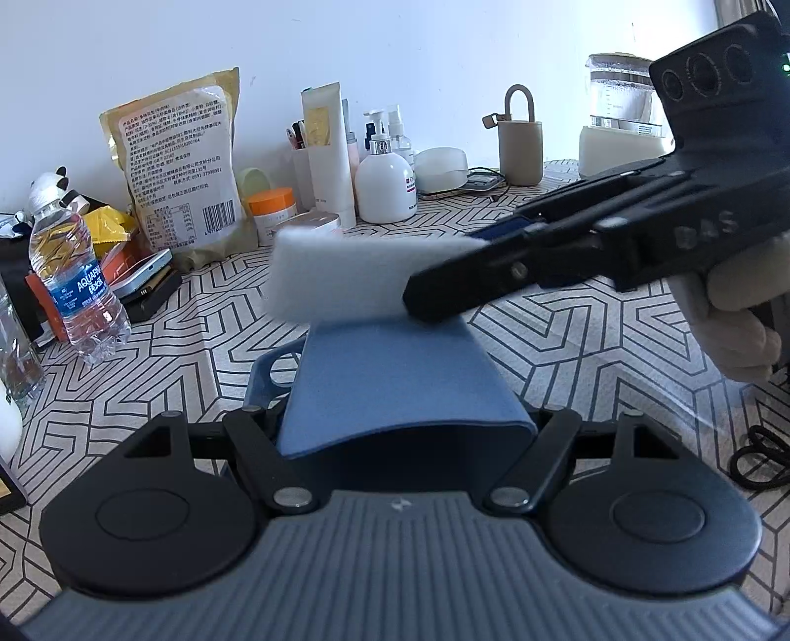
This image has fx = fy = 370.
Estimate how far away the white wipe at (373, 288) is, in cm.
12.9
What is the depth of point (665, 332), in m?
0.204
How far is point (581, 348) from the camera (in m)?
0.208
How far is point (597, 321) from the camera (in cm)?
22.8
